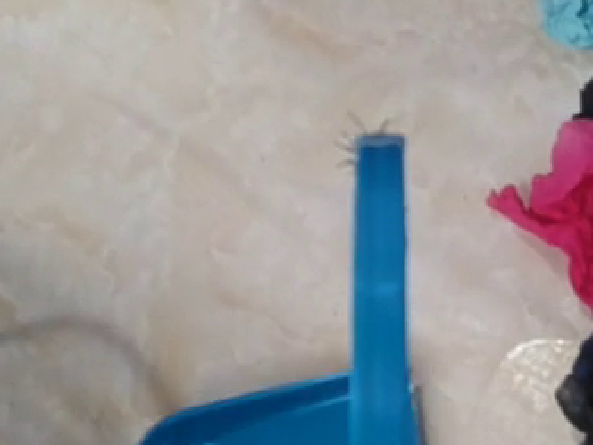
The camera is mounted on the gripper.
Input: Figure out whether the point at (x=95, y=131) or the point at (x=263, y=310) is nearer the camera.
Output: the point at (x=263, y=310)
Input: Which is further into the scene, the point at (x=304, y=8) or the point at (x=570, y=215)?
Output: Farther: the point at (x=304, y=8)
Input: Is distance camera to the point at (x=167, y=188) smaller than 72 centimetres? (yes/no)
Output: yes
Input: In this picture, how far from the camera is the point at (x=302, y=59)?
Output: Estimated at 42.7 centimetres.
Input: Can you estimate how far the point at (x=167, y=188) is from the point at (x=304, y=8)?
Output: approx 11.0 centimetres
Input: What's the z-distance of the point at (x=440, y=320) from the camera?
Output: Estimated at 35.4 centimetres.
